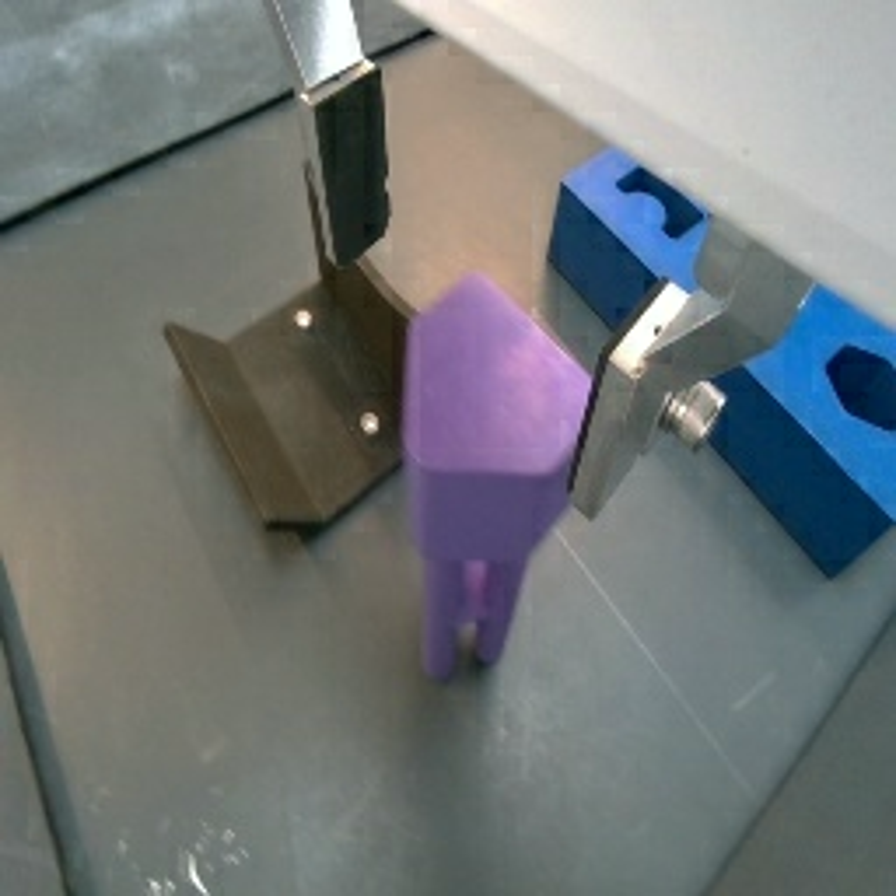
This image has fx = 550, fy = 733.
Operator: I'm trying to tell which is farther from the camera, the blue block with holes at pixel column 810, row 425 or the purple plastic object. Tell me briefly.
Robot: My answer is the blue block with holes.
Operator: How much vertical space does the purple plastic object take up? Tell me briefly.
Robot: Its top is 15.4 cm up.
